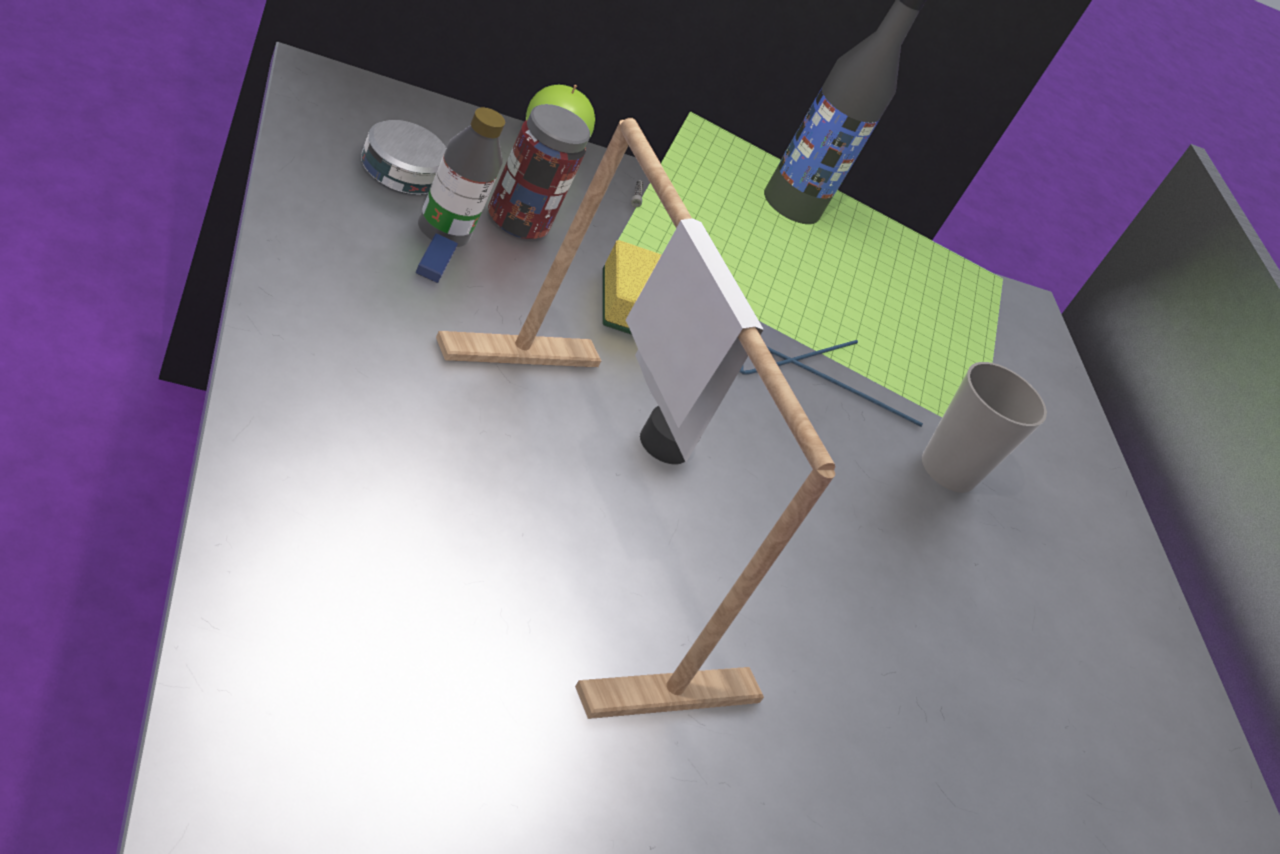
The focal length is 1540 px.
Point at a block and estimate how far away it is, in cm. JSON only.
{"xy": [436, 258], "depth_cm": 147.1}
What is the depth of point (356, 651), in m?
1.116
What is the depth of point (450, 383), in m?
1.370
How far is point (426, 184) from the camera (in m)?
1.546
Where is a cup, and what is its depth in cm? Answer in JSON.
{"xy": [980, 428], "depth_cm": 150.5}
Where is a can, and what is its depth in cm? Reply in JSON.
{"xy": [402, 156], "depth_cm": 153.0}
